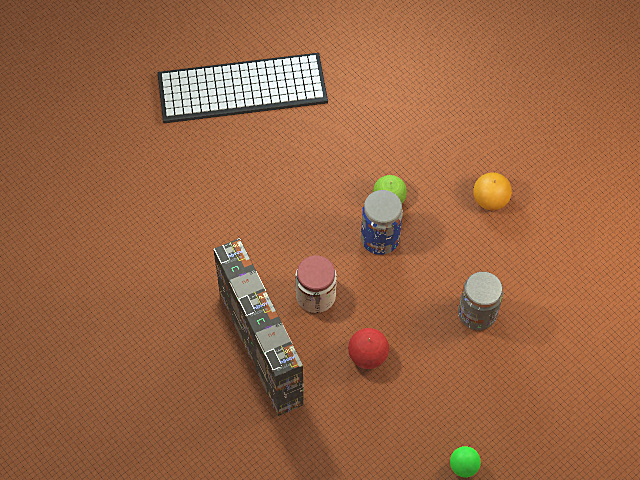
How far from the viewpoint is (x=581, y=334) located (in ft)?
8.484

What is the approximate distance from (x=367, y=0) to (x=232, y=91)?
1.306ft

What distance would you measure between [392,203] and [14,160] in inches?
32.26

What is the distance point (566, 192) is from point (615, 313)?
0.289m

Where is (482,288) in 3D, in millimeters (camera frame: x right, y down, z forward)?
(311, 93, 2505)

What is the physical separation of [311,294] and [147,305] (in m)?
0.339

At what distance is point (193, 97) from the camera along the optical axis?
2.829m

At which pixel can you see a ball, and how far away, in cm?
[465, 461], 240.2 cm

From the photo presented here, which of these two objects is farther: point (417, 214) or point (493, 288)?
point (417, 214)

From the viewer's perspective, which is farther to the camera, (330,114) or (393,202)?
(330,114)

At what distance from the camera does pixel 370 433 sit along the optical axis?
2.485 meters

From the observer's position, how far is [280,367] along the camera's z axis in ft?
7.663

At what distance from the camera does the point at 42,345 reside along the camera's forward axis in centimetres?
256.8

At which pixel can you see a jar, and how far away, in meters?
[381,222], 2.550 meters

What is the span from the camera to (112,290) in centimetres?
262.6

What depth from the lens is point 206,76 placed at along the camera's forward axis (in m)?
2.855

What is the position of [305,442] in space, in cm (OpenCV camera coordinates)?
(-2.7, 38.3, 247.6)

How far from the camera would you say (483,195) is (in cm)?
266.8

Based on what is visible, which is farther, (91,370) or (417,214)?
(417,214)
